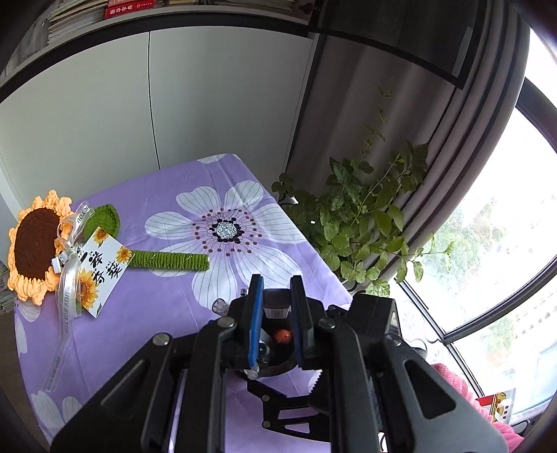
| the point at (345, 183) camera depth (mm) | 506 |
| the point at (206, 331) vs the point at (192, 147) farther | point at (192, 147) |
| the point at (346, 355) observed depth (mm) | 57 |
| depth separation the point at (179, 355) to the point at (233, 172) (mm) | 364 |
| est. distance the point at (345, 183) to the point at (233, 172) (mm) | 270 |
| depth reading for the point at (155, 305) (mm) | 232 |
